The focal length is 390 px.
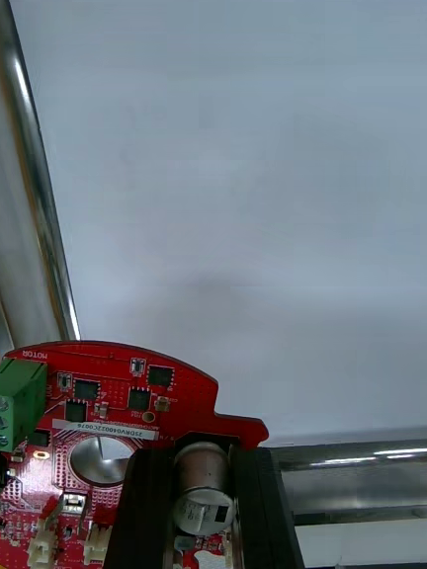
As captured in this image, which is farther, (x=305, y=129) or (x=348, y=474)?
(x=348, y=474)

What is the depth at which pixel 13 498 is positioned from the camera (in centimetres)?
11.0

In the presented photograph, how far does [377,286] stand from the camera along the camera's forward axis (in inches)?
6.96

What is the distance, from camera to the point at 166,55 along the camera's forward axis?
133 mm

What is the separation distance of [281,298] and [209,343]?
0.040 meters

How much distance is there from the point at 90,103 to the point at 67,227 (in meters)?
0.049

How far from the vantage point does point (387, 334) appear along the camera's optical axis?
188 mm

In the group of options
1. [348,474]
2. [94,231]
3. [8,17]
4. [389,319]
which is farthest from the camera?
[348,474]

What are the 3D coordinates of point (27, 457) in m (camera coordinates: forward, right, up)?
(0.107, -0.052, -0.048)

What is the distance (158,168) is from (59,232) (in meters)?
0.049

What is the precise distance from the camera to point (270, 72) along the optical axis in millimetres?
137

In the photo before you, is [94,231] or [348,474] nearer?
[94,231]

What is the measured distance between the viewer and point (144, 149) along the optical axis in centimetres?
14.6

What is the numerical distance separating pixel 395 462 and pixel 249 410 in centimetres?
8.7

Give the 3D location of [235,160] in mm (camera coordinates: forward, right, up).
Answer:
(149, 9, 48)

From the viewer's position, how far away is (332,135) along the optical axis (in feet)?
0.485

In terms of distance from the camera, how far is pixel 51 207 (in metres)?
0.152

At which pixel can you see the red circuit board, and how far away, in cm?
(106, 432), 10.5 cm
